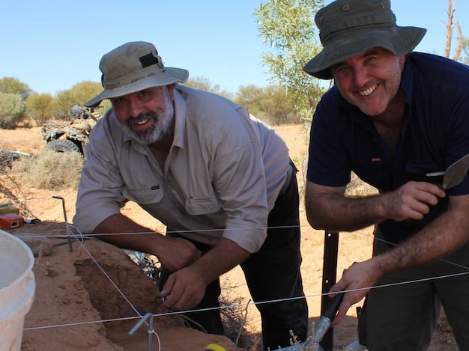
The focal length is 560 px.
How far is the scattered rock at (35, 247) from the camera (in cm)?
299.2
